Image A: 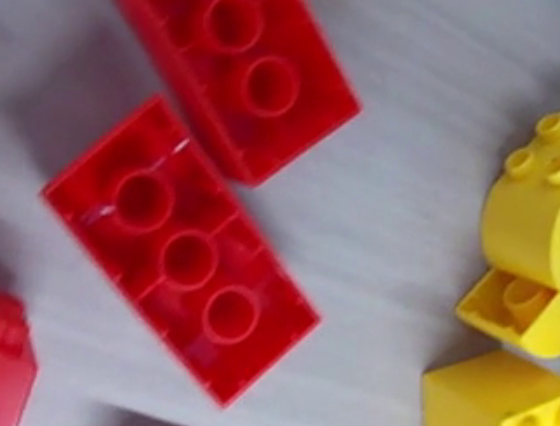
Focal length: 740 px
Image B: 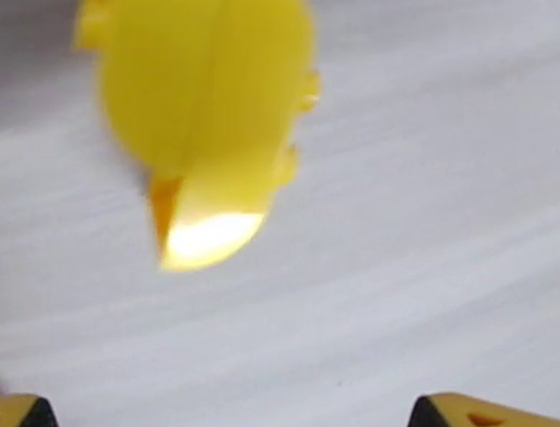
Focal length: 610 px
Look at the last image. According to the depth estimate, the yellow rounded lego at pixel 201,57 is 102mm from the camera.
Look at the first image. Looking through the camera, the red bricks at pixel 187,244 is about 158mm away.
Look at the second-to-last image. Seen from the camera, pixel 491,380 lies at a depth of 202mm.
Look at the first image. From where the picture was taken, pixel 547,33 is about 214mm away.
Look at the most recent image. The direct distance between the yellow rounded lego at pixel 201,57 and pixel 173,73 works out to 6mm.
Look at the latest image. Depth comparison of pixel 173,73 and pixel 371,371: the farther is pixel 371,371.
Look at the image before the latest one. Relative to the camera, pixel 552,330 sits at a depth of 190mm.
